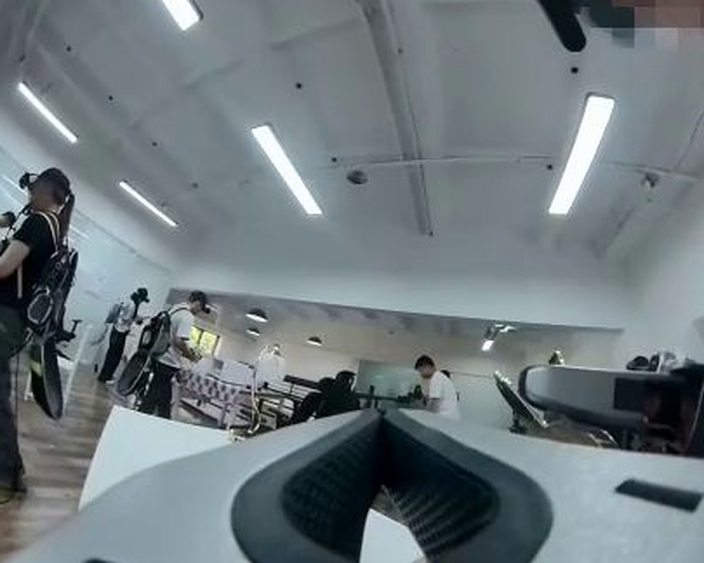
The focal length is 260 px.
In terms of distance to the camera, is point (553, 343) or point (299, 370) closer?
point (553, 343)

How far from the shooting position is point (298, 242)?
4.513m

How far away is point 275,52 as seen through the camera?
204.9 cm

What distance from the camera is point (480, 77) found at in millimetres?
1707

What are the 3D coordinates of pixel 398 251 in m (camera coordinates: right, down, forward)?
(0.691, -0.456, 3.796)

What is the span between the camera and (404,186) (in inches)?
127.92

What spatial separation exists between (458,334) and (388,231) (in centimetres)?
277.2

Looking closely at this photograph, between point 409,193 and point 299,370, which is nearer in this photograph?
point 409,193

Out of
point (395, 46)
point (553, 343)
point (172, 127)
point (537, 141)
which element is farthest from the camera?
point (553, 343)

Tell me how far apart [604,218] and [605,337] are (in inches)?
70.59

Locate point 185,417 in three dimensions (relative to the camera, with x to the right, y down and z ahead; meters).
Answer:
(-2.616, 2.084, 3.456)

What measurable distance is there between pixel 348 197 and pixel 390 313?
1800mm

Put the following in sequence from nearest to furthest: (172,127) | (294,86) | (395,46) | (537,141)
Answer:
(395,46), (537,141), (294,86), (172,127)

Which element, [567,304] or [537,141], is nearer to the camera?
[537,141]

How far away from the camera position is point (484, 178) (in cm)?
265.7

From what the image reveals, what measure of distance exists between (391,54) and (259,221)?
3983 mm

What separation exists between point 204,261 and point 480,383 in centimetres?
625.2

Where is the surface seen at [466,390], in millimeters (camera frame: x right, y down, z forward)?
(2306, 2236, 4757)

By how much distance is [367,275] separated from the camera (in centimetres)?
381.1

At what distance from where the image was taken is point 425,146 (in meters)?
2.524

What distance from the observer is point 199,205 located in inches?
191.16

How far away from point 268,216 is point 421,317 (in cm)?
332.1

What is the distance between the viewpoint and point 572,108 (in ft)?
5.198
